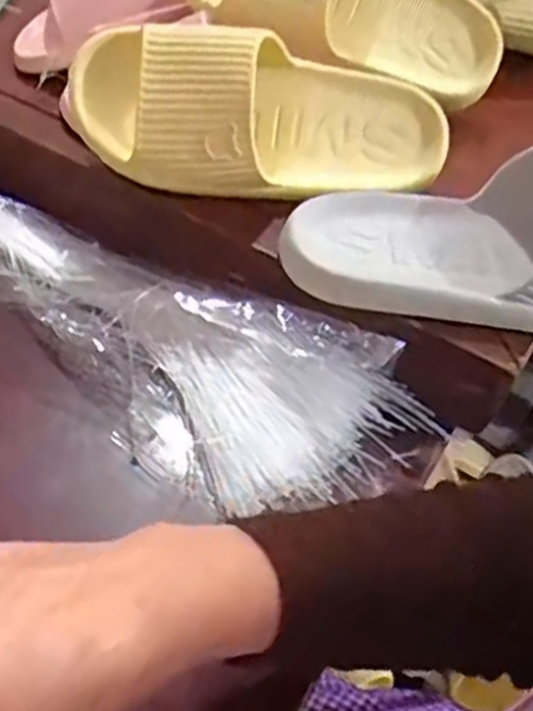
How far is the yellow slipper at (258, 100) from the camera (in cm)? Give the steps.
Opposite edges: (68, 105), (449, 124)
Actual size across the line of sight ≈ 24.7 cm
Size in pixels = √((449 - 68)² + (124 - 105)²) = 381 px
Focal length ≈ 760 px
Depth = focal length × actual size / size in pixels = 760 × 24.7 / 381 = 49.3 cm
